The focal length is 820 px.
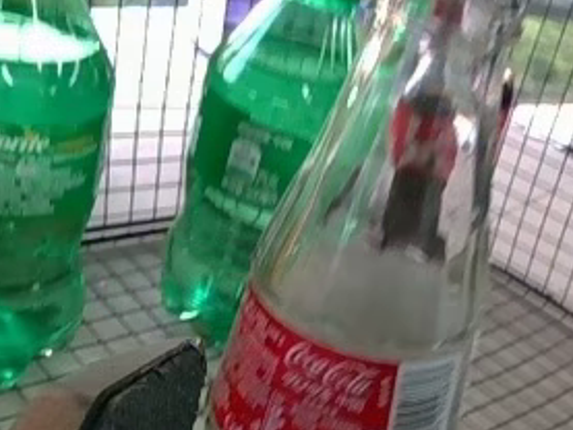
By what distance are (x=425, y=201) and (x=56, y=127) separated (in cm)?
13.3

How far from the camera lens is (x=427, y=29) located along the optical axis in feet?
0.490

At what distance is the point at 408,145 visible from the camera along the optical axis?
0.155 m

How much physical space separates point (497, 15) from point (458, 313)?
0.190 feet

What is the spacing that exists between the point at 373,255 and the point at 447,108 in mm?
32

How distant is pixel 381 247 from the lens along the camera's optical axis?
160 mm

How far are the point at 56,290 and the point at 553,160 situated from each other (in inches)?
18.45

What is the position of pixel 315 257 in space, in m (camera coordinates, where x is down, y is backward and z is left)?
(0.008, -0.163, -0.006)

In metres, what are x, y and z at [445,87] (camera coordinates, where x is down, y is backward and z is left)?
(-0.023, -0.152, -0.029)

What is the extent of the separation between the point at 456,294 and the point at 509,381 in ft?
0.675

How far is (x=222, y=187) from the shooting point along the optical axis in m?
0.305

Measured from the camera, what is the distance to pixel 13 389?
0.285 meters

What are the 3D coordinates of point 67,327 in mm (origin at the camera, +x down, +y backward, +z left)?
(39, -295, 74)

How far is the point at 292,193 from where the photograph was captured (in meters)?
0.170

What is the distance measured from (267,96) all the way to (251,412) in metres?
0.140

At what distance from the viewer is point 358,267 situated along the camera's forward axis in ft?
0.527

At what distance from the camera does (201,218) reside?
1.038 feet

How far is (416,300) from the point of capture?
161 mm
